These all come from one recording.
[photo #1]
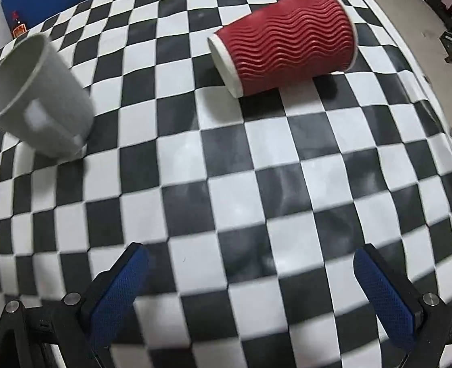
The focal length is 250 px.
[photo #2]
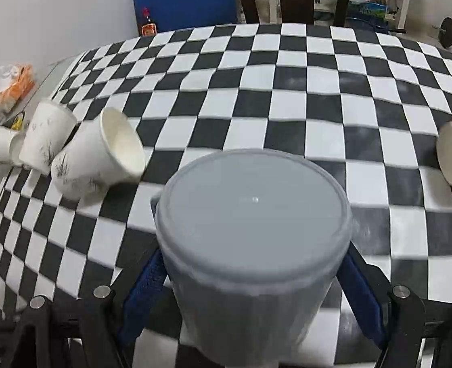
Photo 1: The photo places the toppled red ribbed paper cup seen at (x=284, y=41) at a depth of 16.3 cm.
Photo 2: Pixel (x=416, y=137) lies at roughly 20.3 cm from the camera.
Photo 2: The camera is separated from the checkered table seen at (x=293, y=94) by 26.1 cm.
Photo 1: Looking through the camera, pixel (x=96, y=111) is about 22.5 cm away.
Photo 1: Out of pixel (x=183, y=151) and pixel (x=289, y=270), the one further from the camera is pixel (x=183, y=151).
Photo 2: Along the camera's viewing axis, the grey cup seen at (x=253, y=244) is 8.5 cm out.
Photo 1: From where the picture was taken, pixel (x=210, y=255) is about 18.6 cm away.
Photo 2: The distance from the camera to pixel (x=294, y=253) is 8.1 cm.
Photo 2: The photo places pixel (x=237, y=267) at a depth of 7.9 cm.
